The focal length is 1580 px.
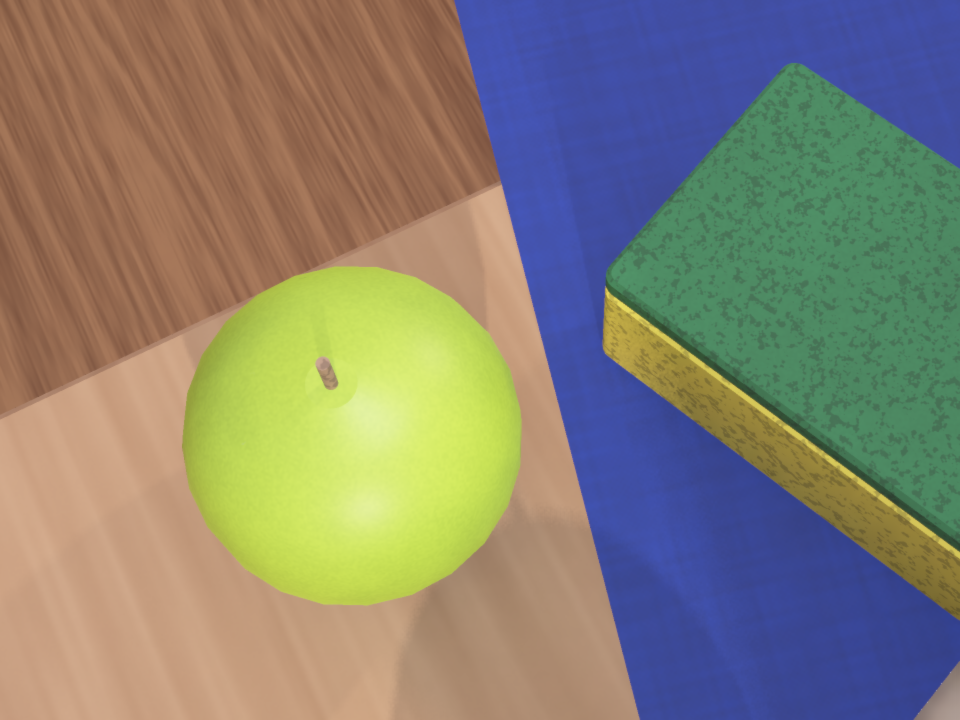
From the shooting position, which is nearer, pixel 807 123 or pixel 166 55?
pixel 807 123

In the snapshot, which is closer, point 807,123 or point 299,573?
point 299,573

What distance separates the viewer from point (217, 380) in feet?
0.931

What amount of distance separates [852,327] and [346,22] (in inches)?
43.29

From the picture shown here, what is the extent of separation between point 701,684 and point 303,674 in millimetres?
79

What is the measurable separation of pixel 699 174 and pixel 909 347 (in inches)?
2.04

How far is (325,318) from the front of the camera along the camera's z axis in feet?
0.923

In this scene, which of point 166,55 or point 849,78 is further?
point 166,55

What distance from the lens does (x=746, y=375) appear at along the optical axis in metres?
0.291

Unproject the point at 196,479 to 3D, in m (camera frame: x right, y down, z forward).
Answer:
(-0.052, 0.022, 0.288)

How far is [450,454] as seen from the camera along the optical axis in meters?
0.278

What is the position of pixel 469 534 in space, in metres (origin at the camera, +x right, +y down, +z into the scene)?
(-0.002, 0.032, 0.288)

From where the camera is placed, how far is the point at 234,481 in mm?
279

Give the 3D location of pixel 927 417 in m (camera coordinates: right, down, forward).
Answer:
(0.081, 0.010, 0.286)

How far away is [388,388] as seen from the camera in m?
0.275

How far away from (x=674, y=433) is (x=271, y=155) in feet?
3.313

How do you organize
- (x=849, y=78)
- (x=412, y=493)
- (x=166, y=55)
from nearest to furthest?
(x=412, y=493), (x=849, y=78), (x=166, y=55)

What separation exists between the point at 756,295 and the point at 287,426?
0.091 meters

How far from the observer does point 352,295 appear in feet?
0.937

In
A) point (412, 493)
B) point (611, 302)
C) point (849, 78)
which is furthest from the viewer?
point (849, 78)

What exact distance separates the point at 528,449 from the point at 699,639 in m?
0.053

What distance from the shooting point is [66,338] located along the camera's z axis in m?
1.254

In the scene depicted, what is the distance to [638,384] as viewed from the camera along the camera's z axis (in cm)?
33.5
